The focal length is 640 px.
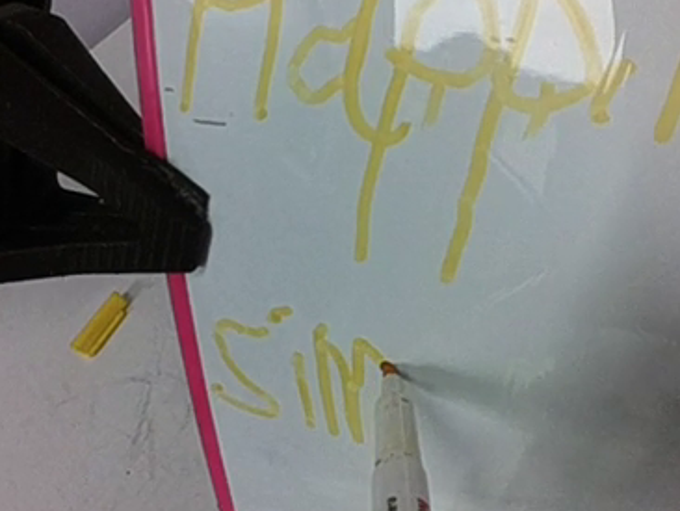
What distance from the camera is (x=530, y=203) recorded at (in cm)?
11.5

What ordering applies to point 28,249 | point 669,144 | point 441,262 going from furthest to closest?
point 28,249, point 441,262, point 669,144

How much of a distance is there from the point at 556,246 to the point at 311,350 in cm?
6.6

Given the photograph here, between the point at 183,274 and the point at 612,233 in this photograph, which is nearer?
the point at 612,233

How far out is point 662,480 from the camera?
0.12m

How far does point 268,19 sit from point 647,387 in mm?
108

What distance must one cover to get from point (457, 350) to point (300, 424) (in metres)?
0.05

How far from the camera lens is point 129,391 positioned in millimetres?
325

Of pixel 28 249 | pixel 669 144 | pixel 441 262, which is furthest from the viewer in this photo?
pixel 28 249

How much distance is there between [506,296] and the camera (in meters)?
0.12

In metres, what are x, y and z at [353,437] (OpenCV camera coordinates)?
(0.003, 0.047, 0.160)

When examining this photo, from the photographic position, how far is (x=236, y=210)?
14.8 cm

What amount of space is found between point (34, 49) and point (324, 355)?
10.8 cm

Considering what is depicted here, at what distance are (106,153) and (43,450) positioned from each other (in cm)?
24.5

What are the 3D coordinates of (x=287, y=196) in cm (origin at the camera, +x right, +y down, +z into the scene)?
(-1.2, -1.3, 14.0)

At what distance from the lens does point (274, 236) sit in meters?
0.15

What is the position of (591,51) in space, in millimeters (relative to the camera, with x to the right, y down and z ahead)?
(42, -35, 99)

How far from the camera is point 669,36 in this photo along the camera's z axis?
0.301 ft

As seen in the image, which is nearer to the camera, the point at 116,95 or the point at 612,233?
the point at 612,233

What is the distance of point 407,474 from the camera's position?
10.7 cm

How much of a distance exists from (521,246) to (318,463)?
0.288ft

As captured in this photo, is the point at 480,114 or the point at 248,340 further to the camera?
the point at 248,340

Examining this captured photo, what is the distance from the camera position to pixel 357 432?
159 mm
